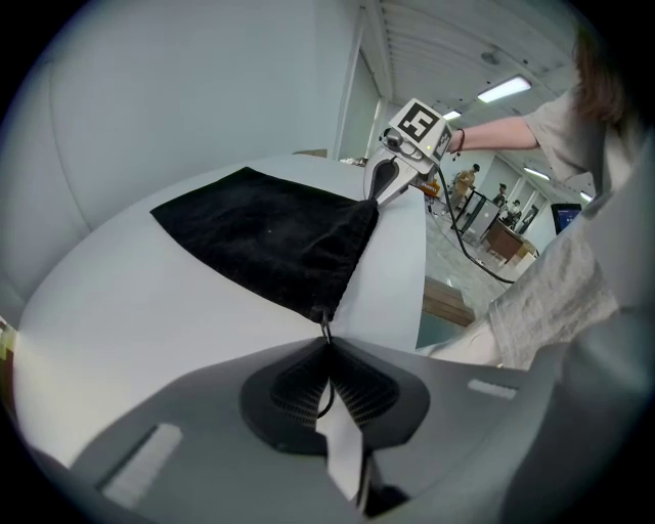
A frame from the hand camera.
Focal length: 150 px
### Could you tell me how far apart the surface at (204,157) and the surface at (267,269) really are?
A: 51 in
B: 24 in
B

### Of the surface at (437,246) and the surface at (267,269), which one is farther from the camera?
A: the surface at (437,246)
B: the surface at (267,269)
A

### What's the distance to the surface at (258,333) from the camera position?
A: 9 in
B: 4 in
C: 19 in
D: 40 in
B

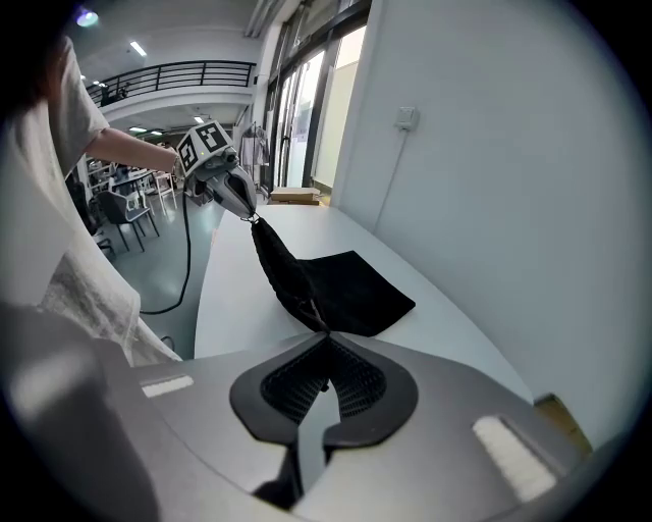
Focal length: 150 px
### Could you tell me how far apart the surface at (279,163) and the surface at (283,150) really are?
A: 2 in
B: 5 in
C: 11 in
C

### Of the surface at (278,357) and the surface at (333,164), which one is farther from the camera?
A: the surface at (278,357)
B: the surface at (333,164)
B

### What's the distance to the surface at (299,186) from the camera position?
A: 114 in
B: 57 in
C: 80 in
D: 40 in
C

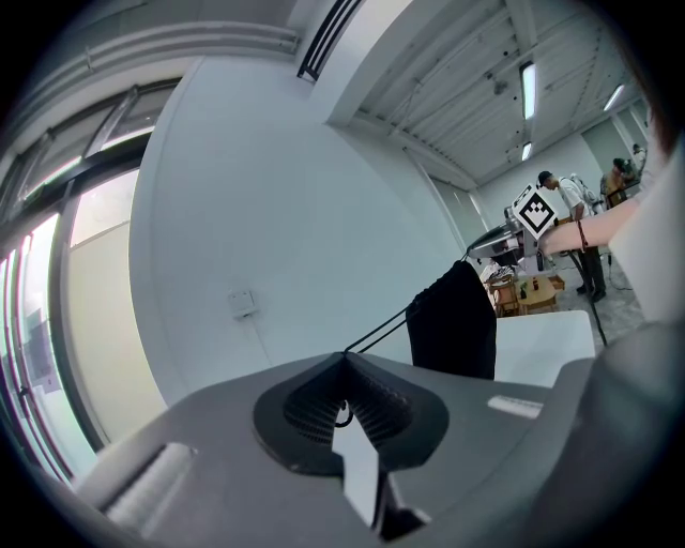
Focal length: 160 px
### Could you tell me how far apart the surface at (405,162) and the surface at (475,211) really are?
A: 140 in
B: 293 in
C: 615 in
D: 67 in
A

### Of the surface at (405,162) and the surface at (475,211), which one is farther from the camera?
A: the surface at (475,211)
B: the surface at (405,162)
A

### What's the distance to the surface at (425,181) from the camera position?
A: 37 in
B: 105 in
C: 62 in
C

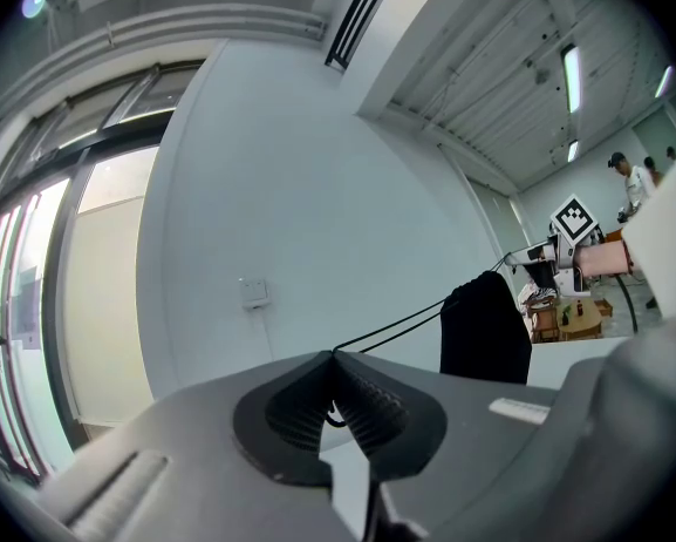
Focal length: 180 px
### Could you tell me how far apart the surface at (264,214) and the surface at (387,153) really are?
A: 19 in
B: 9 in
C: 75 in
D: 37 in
D

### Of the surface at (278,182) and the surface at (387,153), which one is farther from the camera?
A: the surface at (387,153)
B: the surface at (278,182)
A

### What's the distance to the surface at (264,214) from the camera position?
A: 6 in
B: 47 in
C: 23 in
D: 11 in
C

